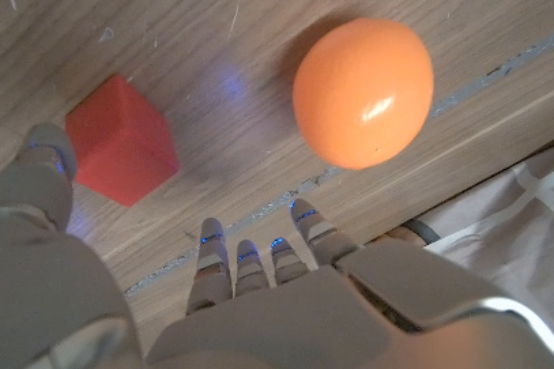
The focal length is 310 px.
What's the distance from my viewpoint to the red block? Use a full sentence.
The camera sees the red block at a depth of 0.138 metres.
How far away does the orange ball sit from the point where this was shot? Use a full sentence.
The image puts the orange ball at a depth of 0.142 metres.
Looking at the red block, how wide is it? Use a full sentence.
To fit around the red block, the fingers should spread 0.054 metres.
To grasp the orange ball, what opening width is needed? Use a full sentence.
To fit around the orange ball, the fingers should spread 0.068 metres.
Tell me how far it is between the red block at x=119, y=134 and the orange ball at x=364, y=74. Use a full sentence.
The actual distance between the red block at x=119, y=134 and the orange ball at x=364, y=74 is close to 0.116 metres.
